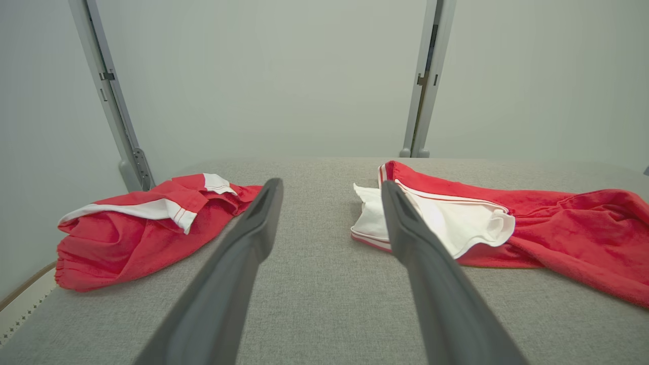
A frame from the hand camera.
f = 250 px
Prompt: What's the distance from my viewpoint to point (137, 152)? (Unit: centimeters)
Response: 88.5cm

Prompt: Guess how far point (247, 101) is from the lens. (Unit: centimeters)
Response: 82.5cm

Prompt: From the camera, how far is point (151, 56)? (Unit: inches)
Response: 29.4in

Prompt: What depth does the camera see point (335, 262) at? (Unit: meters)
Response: 0.277m

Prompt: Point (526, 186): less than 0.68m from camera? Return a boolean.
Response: true

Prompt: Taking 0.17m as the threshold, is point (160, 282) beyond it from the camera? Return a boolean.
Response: true

